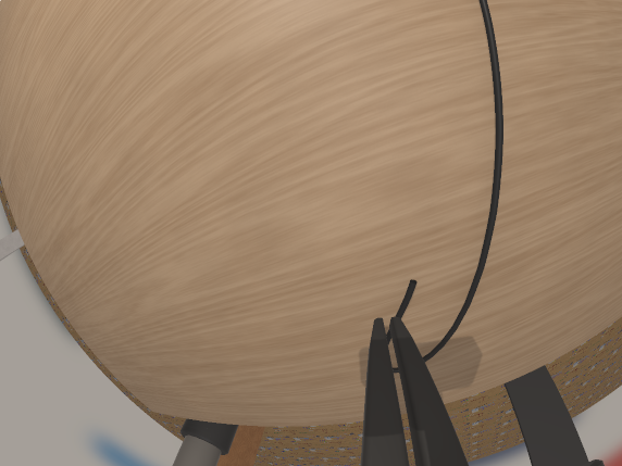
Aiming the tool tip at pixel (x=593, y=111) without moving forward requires 0.134 m to the right and 0.125 m up.
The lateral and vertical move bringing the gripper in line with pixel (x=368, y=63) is 0.011 m to the left and 0.121 m up.
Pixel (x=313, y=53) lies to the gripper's left.
